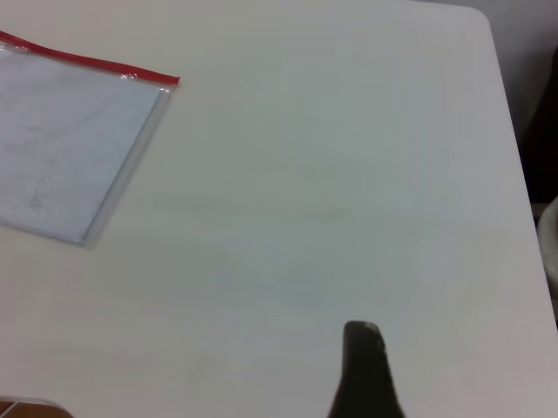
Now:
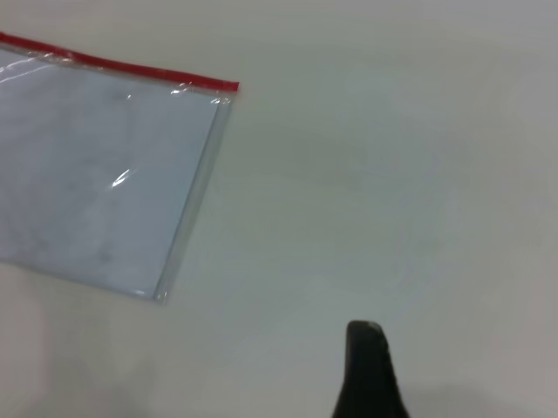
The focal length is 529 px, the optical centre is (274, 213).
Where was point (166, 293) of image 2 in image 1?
[93, 240]
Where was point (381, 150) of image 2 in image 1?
[300, 137]
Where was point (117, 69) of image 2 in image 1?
[67, 58]
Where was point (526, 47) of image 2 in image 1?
[418, 74]
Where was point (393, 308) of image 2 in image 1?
[306, 259]
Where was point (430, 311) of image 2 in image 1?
[338, 262]
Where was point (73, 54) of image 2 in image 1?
[28, 44]
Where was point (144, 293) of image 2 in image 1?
[71, 238]
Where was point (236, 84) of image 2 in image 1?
[177, 78]
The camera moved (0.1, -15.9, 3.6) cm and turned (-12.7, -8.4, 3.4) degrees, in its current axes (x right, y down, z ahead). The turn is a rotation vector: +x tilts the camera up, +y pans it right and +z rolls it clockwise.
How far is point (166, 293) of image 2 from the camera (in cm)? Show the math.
Same point in image 1: (93, 240)
Lens distortion: small
With the camera's turn undone = (93, 240) rotated by (12.7, 8.4, -3.4) degrees = (173, 131)
Shift in y = 131 - 293 = -162 px
Pixels from centre = 131 - 213 = -82 px
Depth = (focal length * move down - pixels from centre * move ahead) / shift = (529 * (-15.9) - (-82) * 3.6) / (-162) = (-8411.1 - (-295.2)) / (-162) = -8115.9 / (-162) = 50.1 cm
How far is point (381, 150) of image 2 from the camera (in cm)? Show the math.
Same point in image 1: (300, 137)
Lens distortion: small
With the camera's turn undone = (300, 137) rotated by (12.7, 8.4, -3.4) degrees = (375, 4)
Shift in y = 4 - 150 = -146 px
Pixels from centre = 4 - 213 = -209 px
Depth = (focal length * move down - pixels from centre * move ahead) / shift = (529 * (-15.9) - (-209) * 3.6) / (-146) = (-8411.1 - (-752.4)) / (-146) = -7658.7 / (-146) = 52.5 cm
